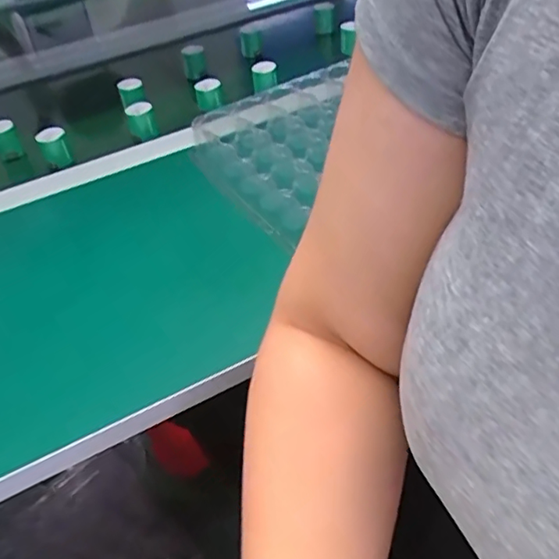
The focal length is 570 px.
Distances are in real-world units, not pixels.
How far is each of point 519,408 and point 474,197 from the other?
0.08 metres

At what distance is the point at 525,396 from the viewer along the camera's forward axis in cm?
19.2

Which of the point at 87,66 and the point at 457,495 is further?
the point at 87,66

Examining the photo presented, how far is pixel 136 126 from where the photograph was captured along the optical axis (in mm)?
641

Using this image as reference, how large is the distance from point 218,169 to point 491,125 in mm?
400

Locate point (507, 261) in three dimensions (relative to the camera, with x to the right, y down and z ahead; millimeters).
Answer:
(79, -6, 196)

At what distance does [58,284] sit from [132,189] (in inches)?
5.25

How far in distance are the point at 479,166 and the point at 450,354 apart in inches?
2.79

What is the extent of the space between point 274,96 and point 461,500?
0.51m

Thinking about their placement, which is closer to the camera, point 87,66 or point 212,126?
point 212,126

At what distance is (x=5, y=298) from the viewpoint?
62.2cm

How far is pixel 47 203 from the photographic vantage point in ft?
1.88

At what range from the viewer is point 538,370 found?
18.9cm

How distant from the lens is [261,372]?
1.068ft

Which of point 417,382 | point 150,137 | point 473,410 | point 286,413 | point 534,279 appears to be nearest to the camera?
point 534,279

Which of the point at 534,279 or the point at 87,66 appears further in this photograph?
the point at 87,66

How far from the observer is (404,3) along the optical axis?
22.3 centimetres

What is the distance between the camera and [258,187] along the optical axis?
53.5 centimetres

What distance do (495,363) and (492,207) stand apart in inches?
2.18

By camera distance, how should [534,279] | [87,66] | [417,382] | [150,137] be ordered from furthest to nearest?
[87,66]
[150,137]
[417,382]
[534,279]

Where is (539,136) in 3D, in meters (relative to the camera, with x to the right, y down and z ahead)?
(0.084, -0.046, 0.184)

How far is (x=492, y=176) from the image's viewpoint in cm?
19.9

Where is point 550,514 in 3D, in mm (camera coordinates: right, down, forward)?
(89, 77, 186)
